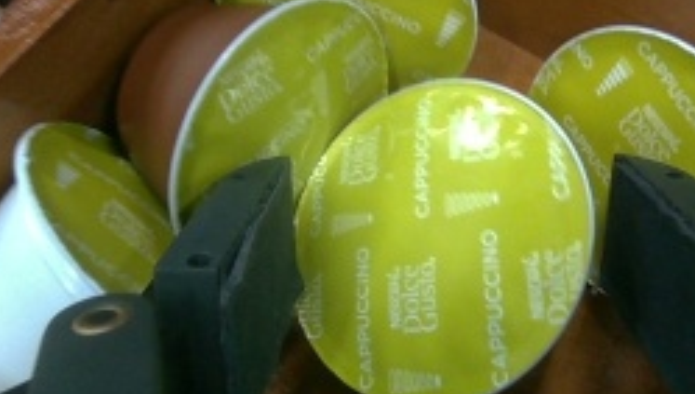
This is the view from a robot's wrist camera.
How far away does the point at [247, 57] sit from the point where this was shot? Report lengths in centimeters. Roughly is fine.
About 9 cm.
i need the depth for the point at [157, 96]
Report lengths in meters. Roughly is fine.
Somewhere near 0.10 m.
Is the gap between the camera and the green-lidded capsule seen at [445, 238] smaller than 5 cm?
No
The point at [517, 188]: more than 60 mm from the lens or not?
Yes
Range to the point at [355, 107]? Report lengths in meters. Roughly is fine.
Maybe 0.12 m.
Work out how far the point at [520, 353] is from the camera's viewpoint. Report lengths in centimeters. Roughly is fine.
Depth: 9 cm.
